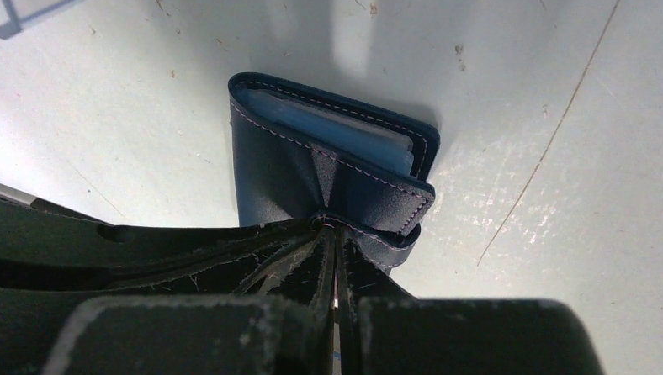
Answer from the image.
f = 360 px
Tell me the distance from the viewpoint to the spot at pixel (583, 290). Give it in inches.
5.5

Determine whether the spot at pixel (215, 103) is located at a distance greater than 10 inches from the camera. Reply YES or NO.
NO

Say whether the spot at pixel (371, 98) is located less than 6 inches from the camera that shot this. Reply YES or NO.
YES

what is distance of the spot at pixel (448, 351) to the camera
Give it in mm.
31

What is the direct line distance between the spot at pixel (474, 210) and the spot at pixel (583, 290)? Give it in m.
0.058

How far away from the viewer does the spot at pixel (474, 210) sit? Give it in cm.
13.0

